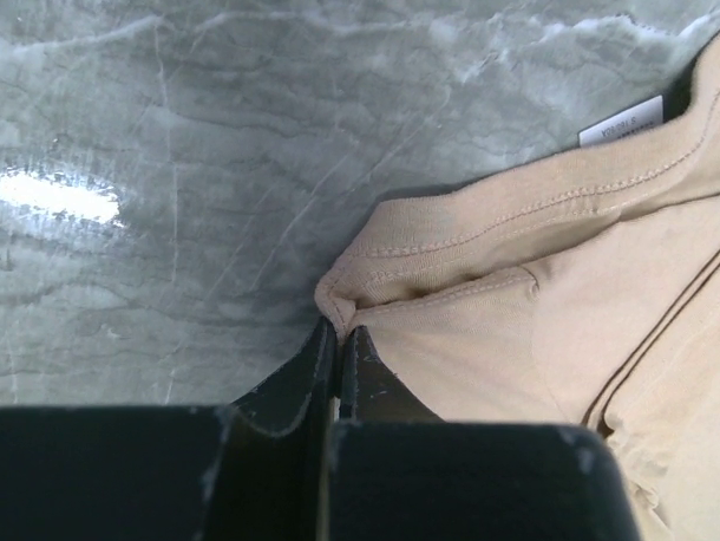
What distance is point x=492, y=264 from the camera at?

Close to 16.3 centimeters.

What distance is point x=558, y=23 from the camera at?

Close to 13.4 centimeters.

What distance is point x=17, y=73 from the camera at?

Close to 10.3 centimeters.

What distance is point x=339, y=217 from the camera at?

Close to 14.2 centimeters.

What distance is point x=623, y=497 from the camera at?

Close to 3.1 centimeters.

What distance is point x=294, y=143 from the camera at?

Close to 12.8 centimeters.

